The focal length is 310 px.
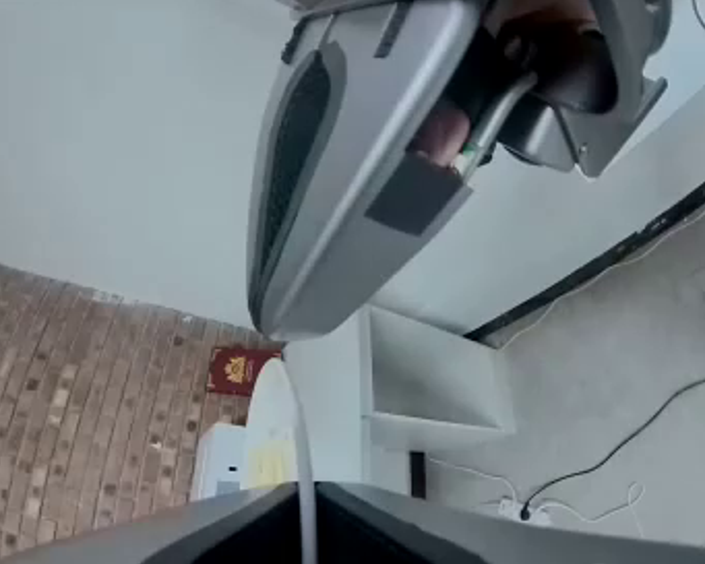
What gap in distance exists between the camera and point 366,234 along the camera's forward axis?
0.071m

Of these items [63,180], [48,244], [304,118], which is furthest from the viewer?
[48,244]

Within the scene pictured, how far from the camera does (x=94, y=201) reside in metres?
0.711

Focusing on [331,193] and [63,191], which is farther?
[63,191]

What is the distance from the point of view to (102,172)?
65.5cm

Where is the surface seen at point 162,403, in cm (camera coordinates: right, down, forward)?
(-65.0, 40.3, 89.2)

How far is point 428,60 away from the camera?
5.2 cm

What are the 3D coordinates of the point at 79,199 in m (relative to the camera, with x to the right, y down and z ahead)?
(-0.752, -0.267, 0.695)

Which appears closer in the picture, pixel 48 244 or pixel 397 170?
pixel 397 170

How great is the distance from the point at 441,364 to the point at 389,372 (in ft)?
0.593

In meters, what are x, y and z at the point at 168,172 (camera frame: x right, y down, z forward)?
(-0.446, -0.288, 0.695)

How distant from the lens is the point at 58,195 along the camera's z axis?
0.669m

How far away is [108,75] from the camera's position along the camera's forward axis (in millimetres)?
495

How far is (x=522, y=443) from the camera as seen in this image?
93.3 centimetres

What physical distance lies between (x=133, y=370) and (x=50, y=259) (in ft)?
1.692

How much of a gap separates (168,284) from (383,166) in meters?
1.137

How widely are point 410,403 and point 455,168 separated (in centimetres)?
107.1

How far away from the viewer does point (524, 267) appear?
36.76 inches

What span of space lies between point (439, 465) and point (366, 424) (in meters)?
0.797

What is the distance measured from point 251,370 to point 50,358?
71.8 cm

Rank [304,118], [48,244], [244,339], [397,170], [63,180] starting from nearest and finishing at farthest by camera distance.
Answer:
1. [397,170]
2. [304,118]
3. [63,180]
4. [48,244]
5. [244,339]

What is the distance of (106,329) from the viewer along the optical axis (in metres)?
0.917

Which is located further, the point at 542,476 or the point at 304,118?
the point at 542,476
